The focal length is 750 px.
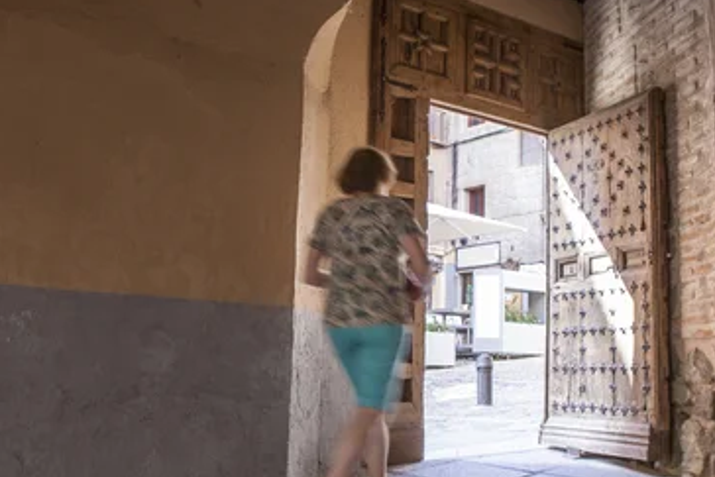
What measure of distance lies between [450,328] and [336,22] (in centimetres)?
1183

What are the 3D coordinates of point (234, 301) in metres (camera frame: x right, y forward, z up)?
(-0.55, 3.35, -0.28)

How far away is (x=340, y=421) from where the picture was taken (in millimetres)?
4421

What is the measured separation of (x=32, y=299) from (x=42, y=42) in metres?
1.00

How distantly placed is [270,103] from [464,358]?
12751 mm

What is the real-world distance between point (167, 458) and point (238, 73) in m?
1.74

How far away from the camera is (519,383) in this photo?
36.9ft

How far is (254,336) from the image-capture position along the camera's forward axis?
3387 mm

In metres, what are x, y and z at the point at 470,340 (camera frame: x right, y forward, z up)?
(2.56, 16.75, -2.32)

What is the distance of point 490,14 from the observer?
18.5ft

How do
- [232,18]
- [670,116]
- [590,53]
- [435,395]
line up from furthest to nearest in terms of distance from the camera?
[435,395] > [590,53] > [670,116] > [232,18]

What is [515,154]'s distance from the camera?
21.6 meters

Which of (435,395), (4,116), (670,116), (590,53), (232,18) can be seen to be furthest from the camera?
(435,395)

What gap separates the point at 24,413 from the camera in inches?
109

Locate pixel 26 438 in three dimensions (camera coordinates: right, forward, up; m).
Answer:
(-1.22, 2.77, -0.74)

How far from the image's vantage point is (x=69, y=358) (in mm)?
2897

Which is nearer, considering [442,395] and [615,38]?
[615,38]

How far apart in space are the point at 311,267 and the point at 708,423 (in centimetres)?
282

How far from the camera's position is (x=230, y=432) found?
3272 millimetres

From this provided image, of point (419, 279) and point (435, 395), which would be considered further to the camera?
point (435, 395)

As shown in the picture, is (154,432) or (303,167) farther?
(303,167)

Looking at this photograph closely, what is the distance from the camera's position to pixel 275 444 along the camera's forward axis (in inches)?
134

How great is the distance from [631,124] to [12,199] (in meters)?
3.96
